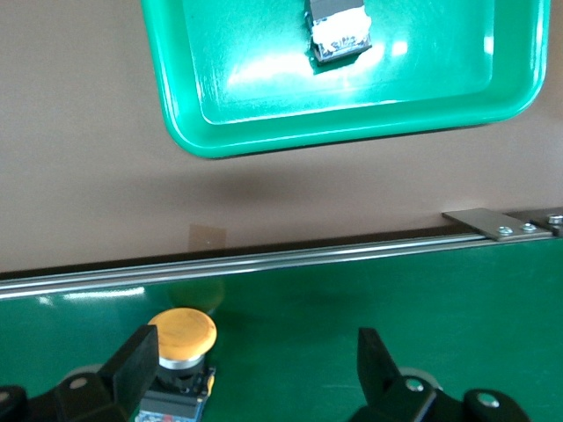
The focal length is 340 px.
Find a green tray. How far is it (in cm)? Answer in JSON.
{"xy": [243, 88], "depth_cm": 24.5}
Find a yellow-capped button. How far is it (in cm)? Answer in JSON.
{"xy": [186, 330], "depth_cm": 18.9}
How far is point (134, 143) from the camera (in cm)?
25.4
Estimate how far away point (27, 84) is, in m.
0.24
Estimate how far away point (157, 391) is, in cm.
18.1
